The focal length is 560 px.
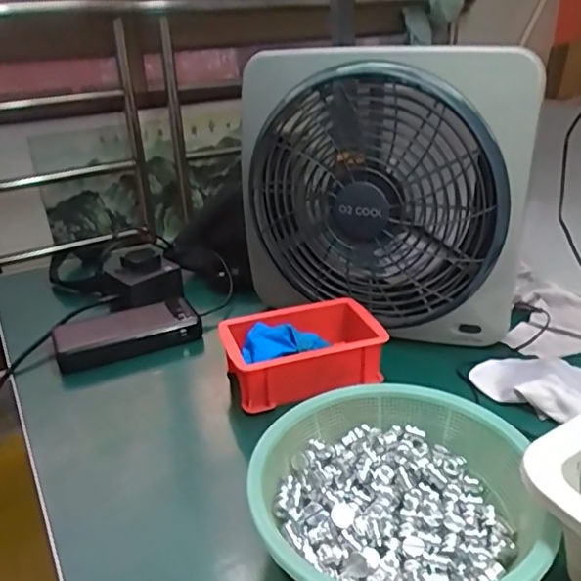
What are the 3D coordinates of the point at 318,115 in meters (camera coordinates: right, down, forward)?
(0.029, -0.179, 0.575)

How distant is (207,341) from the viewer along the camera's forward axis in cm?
67.7

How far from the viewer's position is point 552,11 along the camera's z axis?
96.54 inches

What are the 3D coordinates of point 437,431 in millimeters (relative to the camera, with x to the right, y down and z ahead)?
(113, 109, 433)

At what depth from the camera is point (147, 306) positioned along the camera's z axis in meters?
0.677

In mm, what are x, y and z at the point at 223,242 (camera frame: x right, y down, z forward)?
(-100, -72, 837)

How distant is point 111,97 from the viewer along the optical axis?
188.4cm

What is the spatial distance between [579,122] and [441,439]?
388mm

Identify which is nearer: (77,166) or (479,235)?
(479,235)

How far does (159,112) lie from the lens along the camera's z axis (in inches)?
72.07

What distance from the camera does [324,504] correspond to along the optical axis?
15.18 inches

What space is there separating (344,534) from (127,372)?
0.341m

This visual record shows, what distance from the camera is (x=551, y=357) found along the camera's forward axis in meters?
0.574

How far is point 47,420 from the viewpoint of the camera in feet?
2.042

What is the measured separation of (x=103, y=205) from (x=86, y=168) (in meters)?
0.141

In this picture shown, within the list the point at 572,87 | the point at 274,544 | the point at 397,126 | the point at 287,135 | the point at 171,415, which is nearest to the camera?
the point at 274,544

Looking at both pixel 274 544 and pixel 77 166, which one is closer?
pixel 274 544

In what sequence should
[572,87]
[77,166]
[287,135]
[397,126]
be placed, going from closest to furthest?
[397,126] < [287,135] < [77,166] < [572,87]

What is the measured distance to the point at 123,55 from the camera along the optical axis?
1498 mm

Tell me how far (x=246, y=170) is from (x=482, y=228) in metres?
0.260

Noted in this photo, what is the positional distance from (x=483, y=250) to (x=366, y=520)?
0.288 meters

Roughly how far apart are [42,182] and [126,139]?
0.293m

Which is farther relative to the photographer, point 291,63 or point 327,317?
point 327,317
